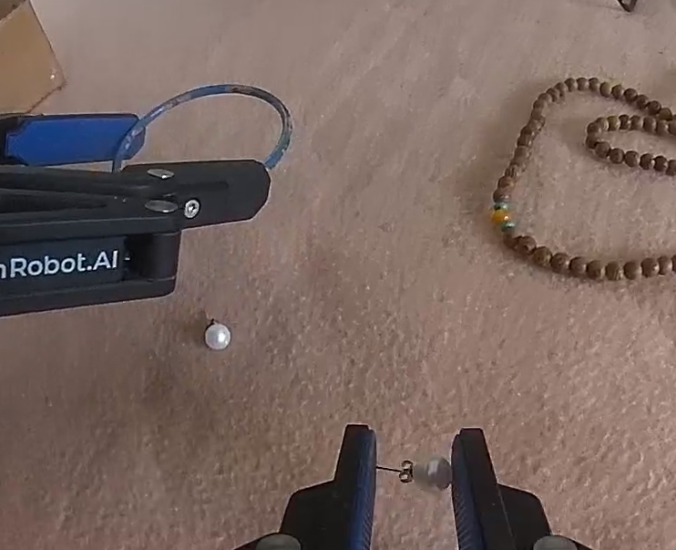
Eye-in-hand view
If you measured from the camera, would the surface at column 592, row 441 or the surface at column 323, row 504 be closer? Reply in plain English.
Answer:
Looks like the surface at column 323, row 504.
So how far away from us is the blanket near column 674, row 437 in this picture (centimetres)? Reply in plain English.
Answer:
It's about 14.0 centimeters away.
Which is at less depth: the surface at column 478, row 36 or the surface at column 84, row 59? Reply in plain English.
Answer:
The nearer one is the surface at column 478, row 36.
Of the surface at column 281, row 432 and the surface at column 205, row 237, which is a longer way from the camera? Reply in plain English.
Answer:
The surface at column 205, row 237, by depth.
